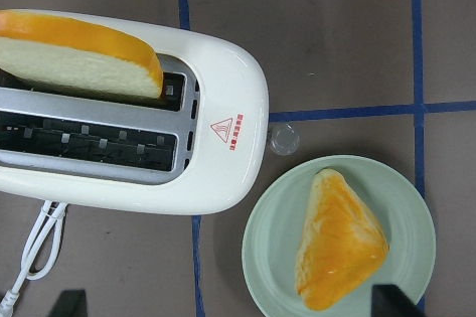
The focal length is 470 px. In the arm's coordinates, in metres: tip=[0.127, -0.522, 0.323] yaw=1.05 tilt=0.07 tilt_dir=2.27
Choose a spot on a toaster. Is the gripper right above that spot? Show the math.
Toaster: pixel (181, 153)
Where the gripper would land: (204, 207)
Error right in the image ~ -0.014 m
Error up in the image ~ 0.037 m
Image right, in the arm's axes = (cos(yaw), sin(yaw)) = (cos(1.05), sin(1.05)) = (0.498, 0.867)
Image up, in the arm's axes = (-sin(yaw), cos(yaw)) = (-0.867, 0.498)
Move = error right * image right + error up * image up = -0.014 * (0.498, 0.867) + 0.037 * (-0.867, 0.498) = (-0.039, 0.006) m
New position = tip + move = (0.127, -0.522) + (-0.039, 0.006) = (0.088, -0.516) m
Length of the move = sqrt((-0.039)**2 + 0.006**2) = 0.039 m
Lined up (within 0.02 m)? 0.039 >= 0.02, so no
